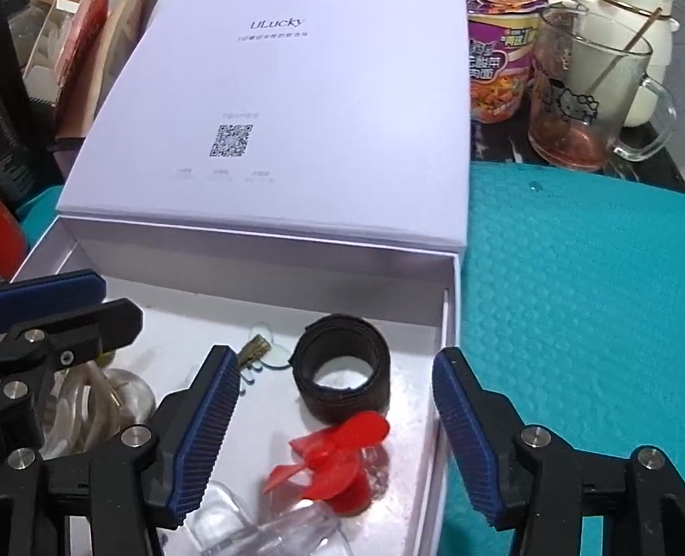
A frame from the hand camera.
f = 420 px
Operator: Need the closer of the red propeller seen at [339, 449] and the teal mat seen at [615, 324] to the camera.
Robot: The red propeller.
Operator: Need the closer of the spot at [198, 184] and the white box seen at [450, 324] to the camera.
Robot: The white box seen at [450, 324].
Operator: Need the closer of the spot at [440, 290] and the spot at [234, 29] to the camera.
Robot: The spot at [440, 290].
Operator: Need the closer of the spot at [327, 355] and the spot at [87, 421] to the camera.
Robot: The spot at [87, 421].
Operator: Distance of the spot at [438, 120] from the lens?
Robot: Approx. 171 millimetres.
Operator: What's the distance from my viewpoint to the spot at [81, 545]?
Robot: Approx. 137 millimetres.
